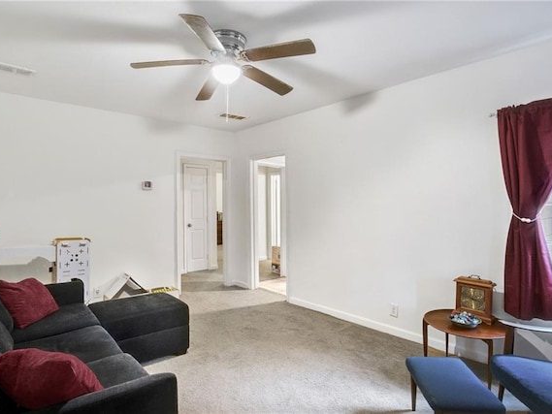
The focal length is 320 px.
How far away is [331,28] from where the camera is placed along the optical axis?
228cm

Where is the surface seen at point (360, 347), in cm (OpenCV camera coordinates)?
(81, 135, 313)

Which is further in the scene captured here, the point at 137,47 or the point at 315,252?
the point at 315,252

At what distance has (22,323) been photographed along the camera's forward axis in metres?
2.35

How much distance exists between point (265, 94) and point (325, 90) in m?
0.66

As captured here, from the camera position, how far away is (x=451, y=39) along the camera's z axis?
2.45 metres

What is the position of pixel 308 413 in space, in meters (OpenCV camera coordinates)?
(0.21, 1.36, 2.13)

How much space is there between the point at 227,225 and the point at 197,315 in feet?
5.82

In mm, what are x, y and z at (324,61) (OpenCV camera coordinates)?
(415, -1253, 2794)

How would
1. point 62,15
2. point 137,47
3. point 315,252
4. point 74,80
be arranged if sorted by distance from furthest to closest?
point 315,252 > point 74,80 > point 137,47 > point 62,15

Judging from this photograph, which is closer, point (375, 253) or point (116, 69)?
point (116, 69)

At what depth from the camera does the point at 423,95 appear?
10.5 feet

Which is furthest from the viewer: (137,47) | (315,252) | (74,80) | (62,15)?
(315,252)

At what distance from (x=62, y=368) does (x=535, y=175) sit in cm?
320

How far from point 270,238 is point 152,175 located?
346 centimetres

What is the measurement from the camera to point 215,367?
2.69m

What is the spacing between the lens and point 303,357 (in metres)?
2.91

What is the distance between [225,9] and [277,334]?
2.97 metres

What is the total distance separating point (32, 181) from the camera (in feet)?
11.9

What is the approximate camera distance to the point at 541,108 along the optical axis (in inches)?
96.6

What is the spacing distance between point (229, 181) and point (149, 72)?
8.75 feet

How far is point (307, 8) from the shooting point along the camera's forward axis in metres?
2.03

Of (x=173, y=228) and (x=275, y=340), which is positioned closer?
(x=275, y=340)
